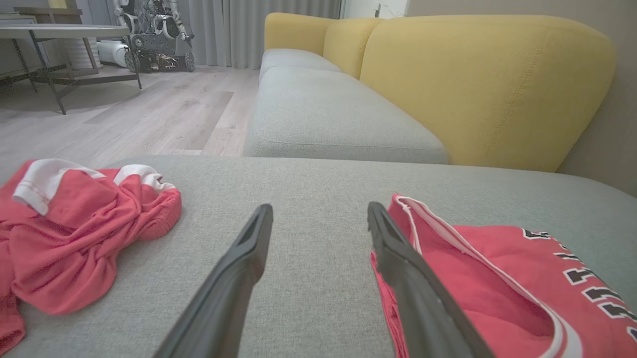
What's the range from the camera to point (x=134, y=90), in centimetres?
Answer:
194.6 centimetres.
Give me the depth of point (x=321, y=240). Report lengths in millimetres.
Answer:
258 millimetres.
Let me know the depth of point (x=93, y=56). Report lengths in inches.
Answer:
89.9 inches.
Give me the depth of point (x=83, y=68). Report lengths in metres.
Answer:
2.306 metres.
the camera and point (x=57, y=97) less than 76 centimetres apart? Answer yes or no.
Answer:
No.
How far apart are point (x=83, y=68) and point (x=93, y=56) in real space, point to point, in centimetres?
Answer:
16.8 centimetres.
